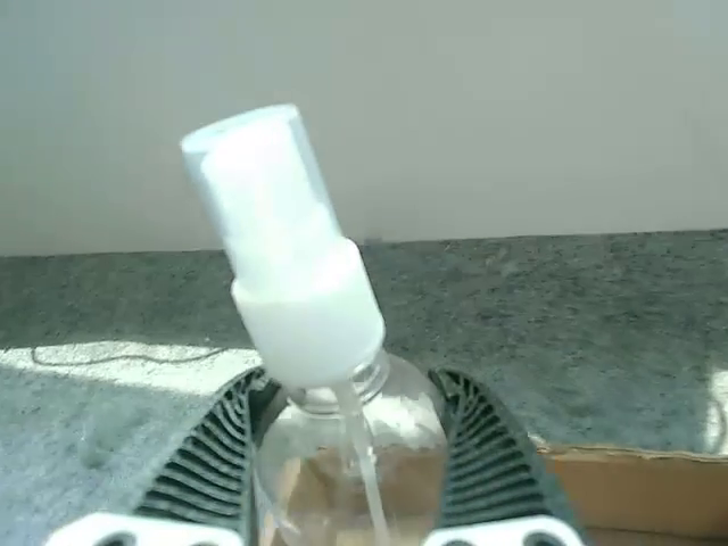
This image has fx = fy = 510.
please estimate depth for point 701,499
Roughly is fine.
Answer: ~15 centimetres
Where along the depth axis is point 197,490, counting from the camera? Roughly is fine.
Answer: ~8 centimetres
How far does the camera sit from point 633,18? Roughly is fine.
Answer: ~23 centimetres
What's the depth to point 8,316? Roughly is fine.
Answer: ~39 centimetres
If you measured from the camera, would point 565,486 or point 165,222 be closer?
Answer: point 565,486
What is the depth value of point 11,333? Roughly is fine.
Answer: ~37 centimetres
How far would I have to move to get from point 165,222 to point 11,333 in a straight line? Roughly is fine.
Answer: ~13 centimetres
